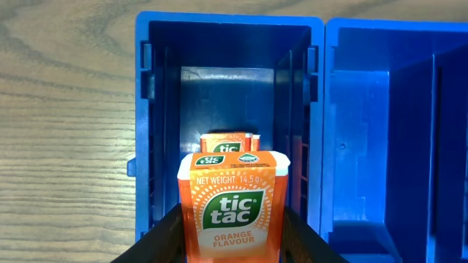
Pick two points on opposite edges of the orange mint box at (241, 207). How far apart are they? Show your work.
Real size ≈ 3.5 cm
Opposite edges: (182, 207), (283, 207)
Size in the image = 283 − 182 = 101 px
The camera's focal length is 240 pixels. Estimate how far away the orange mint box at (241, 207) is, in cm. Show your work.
Depth = focal length × real size ÷ size in the image = 240 × 3.5 ÷ 101 = 8.3 cm
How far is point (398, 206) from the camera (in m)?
0.20
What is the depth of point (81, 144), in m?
0.20
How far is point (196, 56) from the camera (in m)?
0.17
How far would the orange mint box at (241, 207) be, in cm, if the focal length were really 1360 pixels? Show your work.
Depth = focal length × real size ÷ size in the image = 1360 × 3.5 ÷ 101 = 47.1 cm
